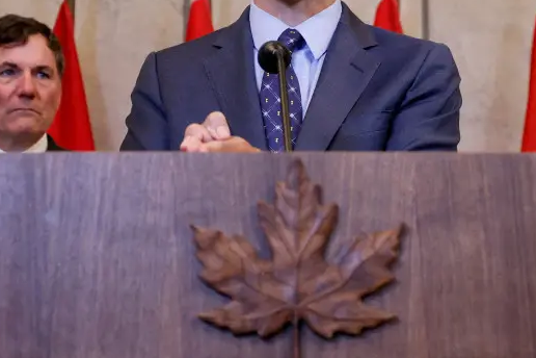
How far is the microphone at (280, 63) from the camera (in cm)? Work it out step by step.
Edges: (281, 42), (284, 151)
Real size parallel to the image plane ≈ 12.5 cm
Apparent size = sqrt((284 - 281)^2 + (151 - 42)^2) = 109 px
Focal length ≈ 1240 px
Depth = focal length * real size / apparent size = 1240 * 12.5 / 109 = 142.2 cm
